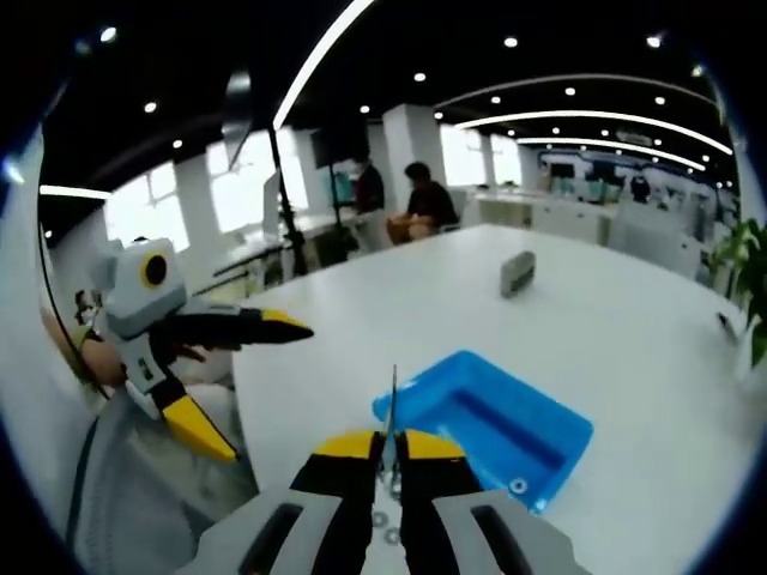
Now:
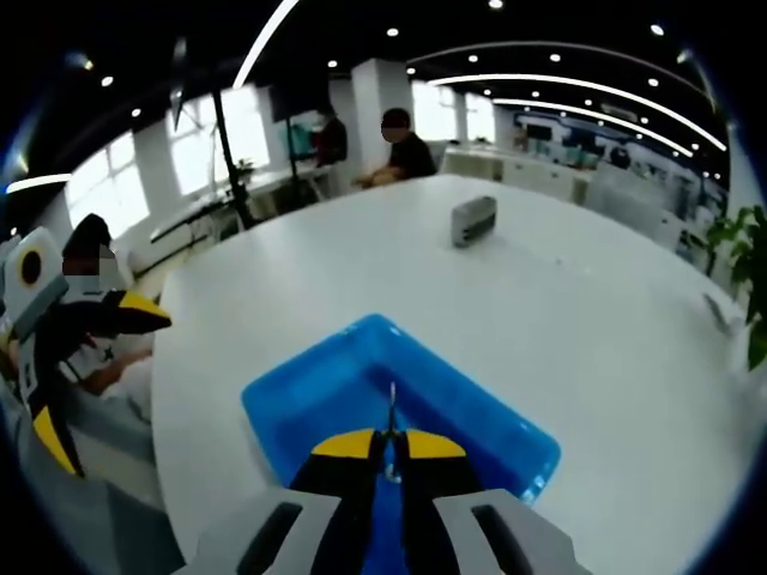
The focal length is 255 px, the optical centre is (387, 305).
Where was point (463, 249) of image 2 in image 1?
[510, 299]
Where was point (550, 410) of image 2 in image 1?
[585, 416]
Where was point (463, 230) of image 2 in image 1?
[511, 283]
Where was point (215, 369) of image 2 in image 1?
[312, 396]
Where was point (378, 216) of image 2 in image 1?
[432, 268]
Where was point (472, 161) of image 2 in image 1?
[502, 206]
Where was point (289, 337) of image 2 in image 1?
[380, 371]
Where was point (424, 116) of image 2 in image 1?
[453, 161]
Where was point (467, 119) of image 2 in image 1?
[494, 161]
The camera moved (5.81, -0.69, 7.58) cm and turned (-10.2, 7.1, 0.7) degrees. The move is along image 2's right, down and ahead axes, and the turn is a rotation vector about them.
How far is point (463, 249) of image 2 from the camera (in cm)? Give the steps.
Match in image 1: (510, 299)
Lens distortion: too large to triangulate
Depth by eye ≈ 40.4 cm
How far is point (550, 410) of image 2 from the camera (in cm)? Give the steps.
Match in image 1: (585, 416)
Lens distortion: too large to triangulate
Depth by eye ≈ 16.9 cm
